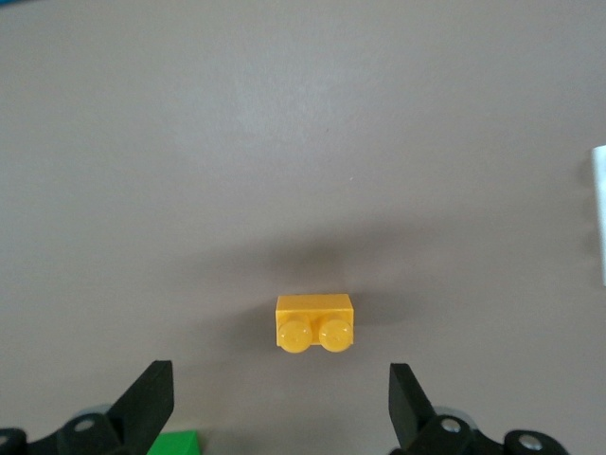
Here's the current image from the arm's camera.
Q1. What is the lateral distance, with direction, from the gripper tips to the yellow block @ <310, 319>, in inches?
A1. Probably 0.5 inches right.

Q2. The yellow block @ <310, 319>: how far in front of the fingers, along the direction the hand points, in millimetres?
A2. 127 millimetres in the pointing direction.

